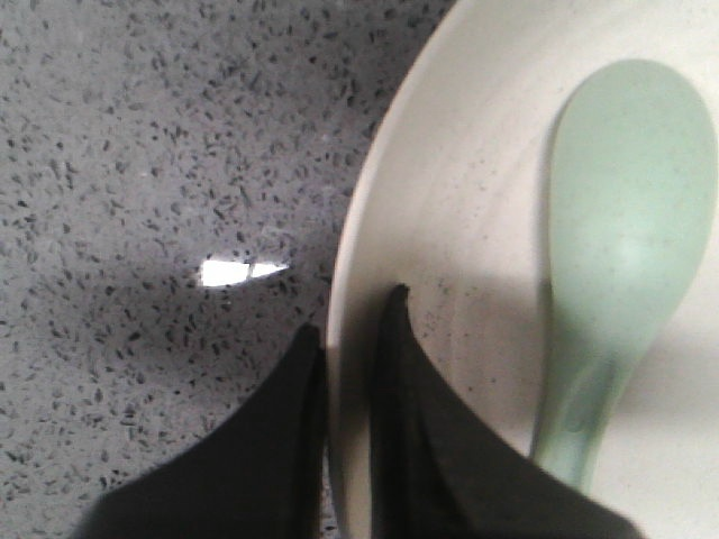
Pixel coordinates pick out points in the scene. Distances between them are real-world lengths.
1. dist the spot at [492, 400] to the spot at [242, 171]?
roughly 0.088 m
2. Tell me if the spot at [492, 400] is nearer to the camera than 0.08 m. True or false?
false
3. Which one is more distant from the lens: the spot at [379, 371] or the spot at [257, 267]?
the spot at [257, 267]
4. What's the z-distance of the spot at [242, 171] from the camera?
roughly 0.136 m
